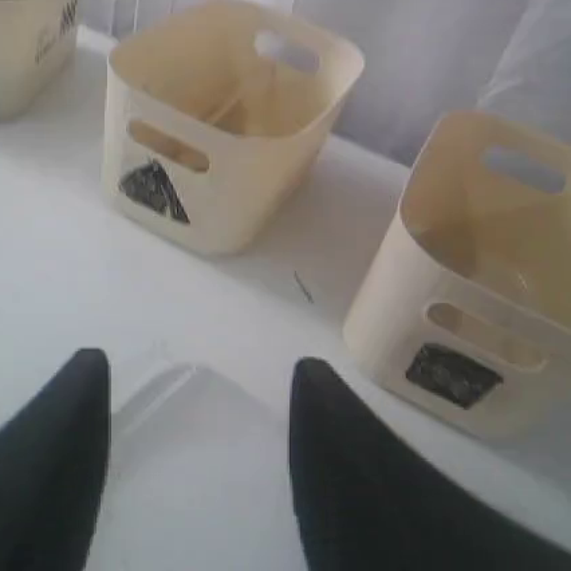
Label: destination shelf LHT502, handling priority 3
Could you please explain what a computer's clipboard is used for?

A clipboard temporarily holds copied or cut content so that it can be pasted somewhere else.

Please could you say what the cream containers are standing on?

They are standing on a smooth, pale surface.

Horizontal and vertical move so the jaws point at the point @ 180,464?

left 1.3 cm, down 23.6 cm

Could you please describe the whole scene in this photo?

Cream-coloured bins with handle slots stand on a pale surface, with one of them only partly in view at the top left. Two dark gripper fingers reach in from the bottom of the photo, and pale, cloth-like material is visible in the background.

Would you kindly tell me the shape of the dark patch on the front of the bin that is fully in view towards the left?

The dark patch is roughly triangular.

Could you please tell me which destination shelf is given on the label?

The destination shelf on the label is LHT502.

